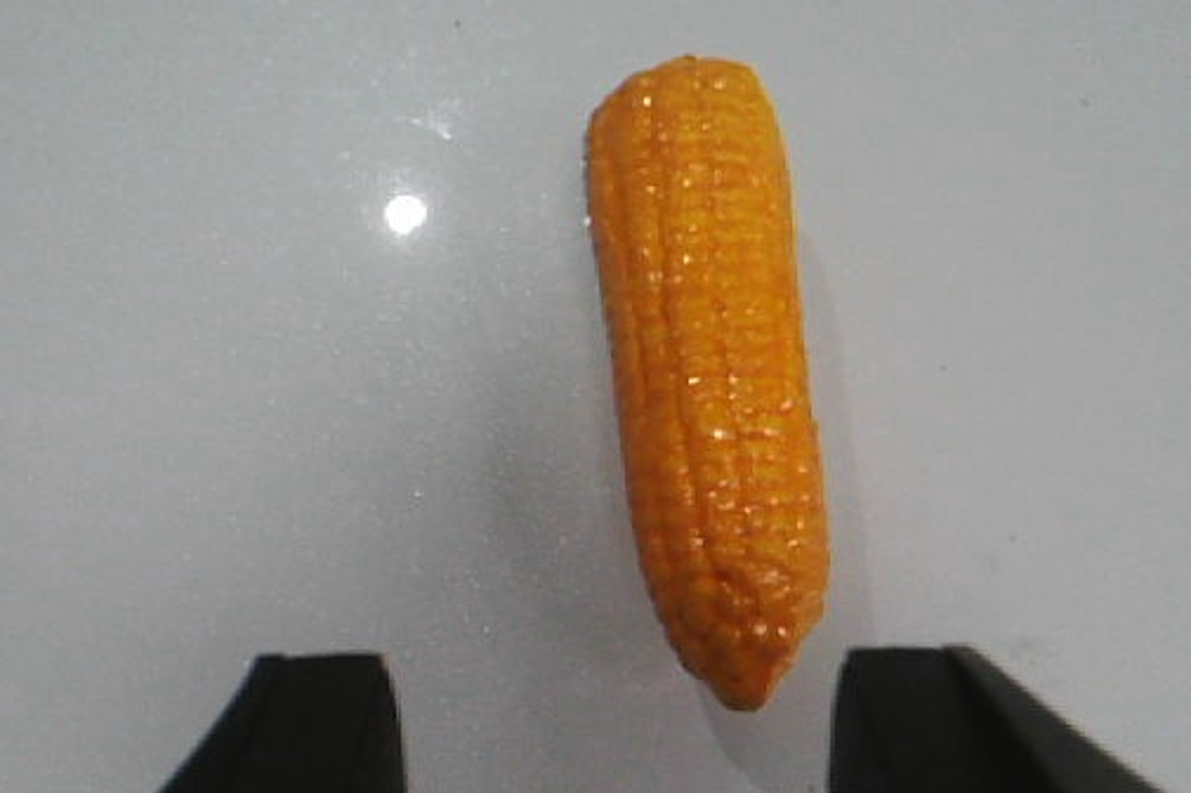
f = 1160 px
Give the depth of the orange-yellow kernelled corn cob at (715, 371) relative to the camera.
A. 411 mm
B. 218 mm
B

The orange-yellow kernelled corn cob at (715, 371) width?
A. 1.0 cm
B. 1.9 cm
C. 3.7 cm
C

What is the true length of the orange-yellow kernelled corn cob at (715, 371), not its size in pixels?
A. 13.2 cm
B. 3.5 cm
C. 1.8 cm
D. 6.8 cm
A

